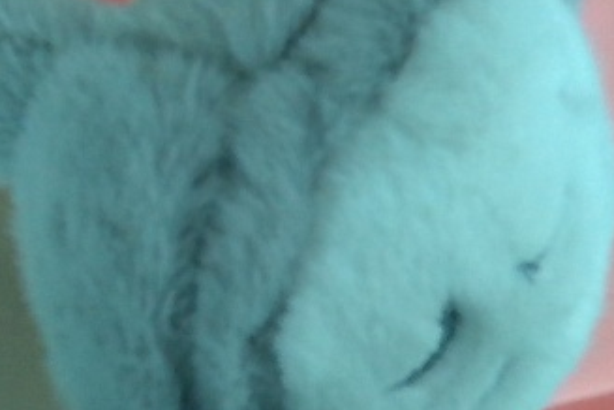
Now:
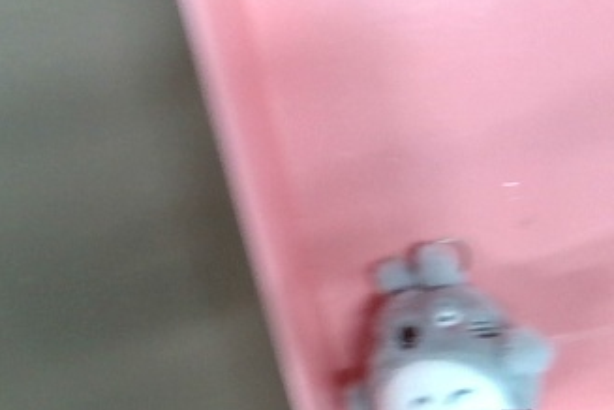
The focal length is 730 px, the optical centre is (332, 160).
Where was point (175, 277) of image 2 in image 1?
hidden
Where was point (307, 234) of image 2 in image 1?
hidden
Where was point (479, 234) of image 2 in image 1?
hidden
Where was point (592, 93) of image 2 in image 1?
hidden
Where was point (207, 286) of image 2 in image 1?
hidden
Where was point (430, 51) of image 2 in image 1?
hidden
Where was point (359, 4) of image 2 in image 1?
out of view
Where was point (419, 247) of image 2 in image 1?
hidden
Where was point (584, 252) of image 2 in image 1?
hidden
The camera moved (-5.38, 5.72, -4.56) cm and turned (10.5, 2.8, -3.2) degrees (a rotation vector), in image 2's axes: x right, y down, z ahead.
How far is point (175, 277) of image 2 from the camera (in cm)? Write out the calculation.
In image 1: hidden, so can't triangulate
Depth by eye ≈ 38.7 cm
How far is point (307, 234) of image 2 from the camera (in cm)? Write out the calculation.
In image 1: hidden, so can't triangulate
Depth by eye ≈ 38.2 cm
